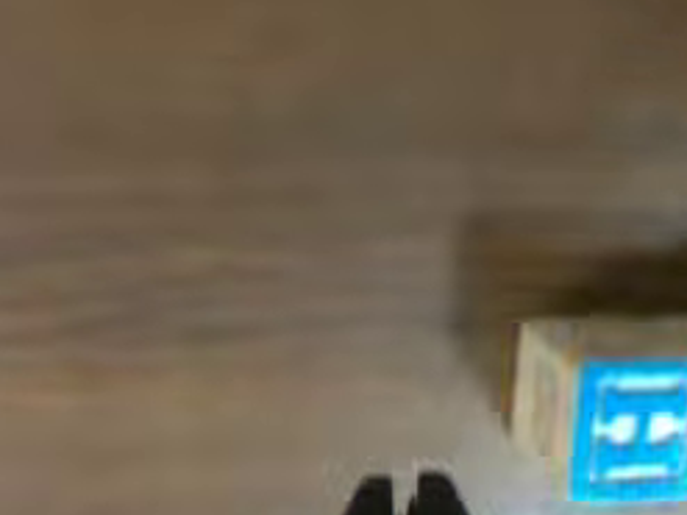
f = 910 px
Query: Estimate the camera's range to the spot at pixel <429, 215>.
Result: 20cm.
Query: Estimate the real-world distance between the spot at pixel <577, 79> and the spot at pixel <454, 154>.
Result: 3cm.
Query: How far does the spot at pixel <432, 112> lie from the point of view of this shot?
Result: 19cm.
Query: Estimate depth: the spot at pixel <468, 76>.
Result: 19cm.
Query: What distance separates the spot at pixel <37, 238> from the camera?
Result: 18cm.
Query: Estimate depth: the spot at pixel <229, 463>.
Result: 20cm.
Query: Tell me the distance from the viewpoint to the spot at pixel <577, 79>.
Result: 20cm.
